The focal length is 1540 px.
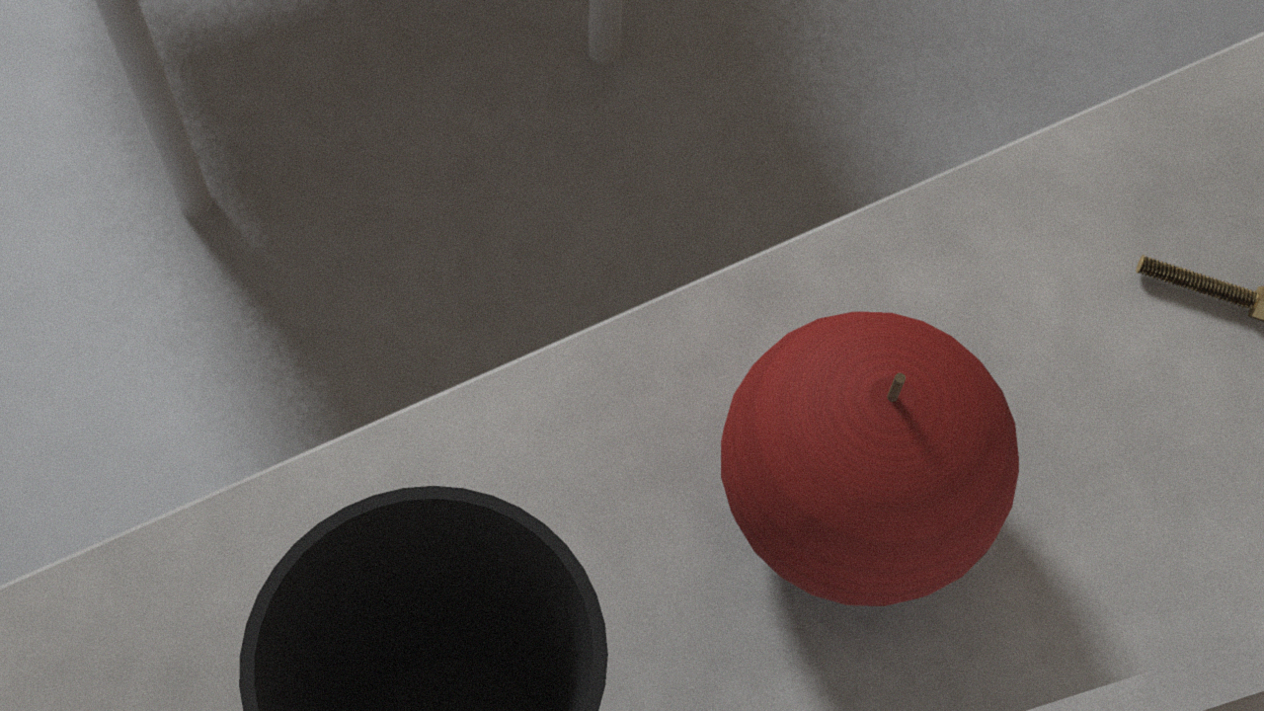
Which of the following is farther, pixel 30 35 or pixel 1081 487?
pixel 30 35

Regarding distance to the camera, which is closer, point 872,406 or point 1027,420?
point 872,406

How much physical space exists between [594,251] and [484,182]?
116 millimetres

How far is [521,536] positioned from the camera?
33.5 cm

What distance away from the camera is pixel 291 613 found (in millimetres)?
332

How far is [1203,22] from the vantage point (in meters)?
1.420

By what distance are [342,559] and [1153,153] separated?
291 millimetres

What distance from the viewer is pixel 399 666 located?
391 mm

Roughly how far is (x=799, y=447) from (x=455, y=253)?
93.8cm

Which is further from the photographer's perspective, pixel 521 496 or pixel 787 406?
pixel 521 496

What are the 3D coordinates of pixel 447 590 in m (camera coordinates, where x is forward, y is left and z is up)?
(0.367, 0.044, -0.056)

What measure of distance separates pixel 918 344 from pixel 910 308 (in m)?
0.083

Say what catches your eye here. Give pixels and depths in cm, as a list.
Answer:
- bolt (1205, 285): 45.6 cm

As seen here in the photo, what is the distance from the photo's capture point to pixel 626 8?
1.405 meters

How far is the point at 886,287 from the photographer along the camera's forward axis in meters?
0.459

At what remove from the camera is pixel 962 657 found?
0.407 m

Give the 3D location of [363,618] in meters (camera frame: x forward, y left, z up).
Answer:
(0.363, 0.063, -0.062)

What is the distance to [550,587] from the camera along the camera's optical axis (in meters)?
0.341
